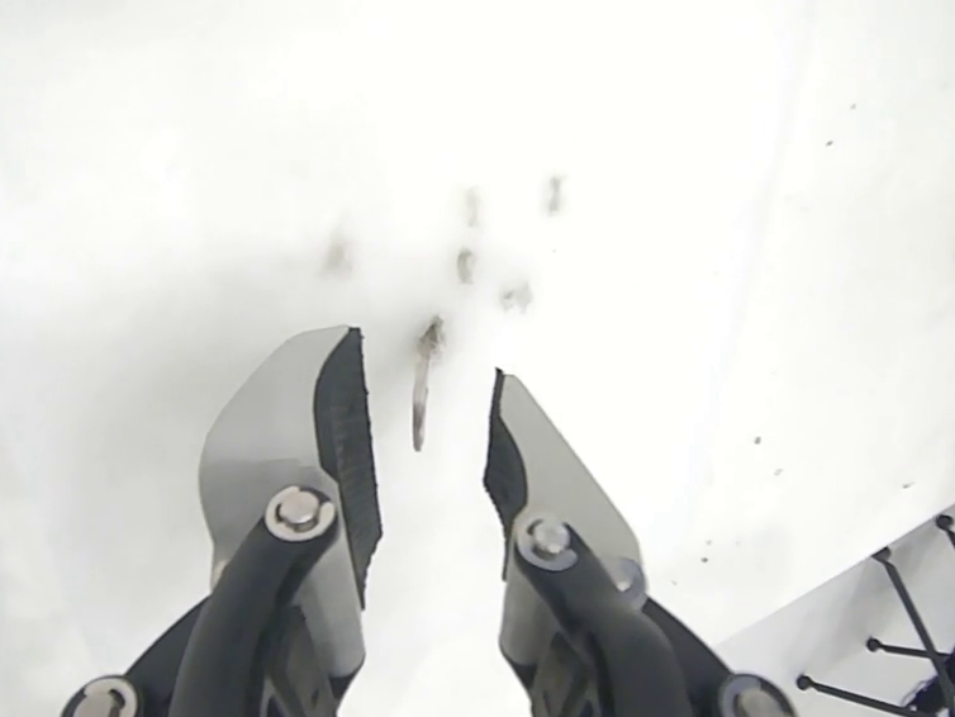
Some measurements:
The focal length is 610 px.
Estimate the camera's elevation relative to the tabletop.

12.9 centimetres

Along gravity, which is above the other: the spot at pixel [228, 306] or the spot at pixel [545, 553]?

The spot at pixel [545, 553]

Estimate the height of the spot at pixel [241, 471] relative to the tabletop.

4.3 centimetres

